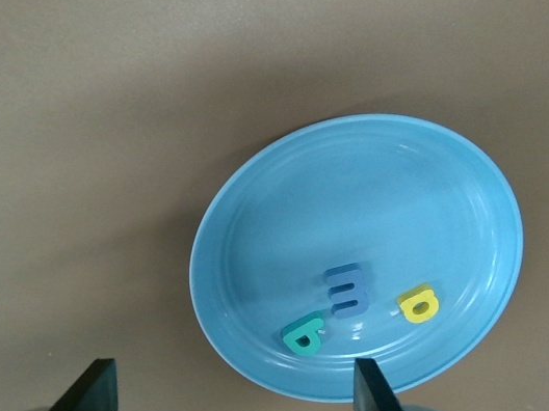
Can you measure the point at [249, 225] to the plate near [363, 190]? 7 centimeters
Does the point at [350, 352] lie farther from the camera than the plate near [363, 190]? (Y/N) Y
Find the difference in distance from the camera, the point at [491, 201] versus the point at [68, 394]. 12 centimeters
How far is the point at [89, 350] located from the point at [477, 248]? 27 centimeters
What's the depth to the point at [89, 350]? 27 centimeters
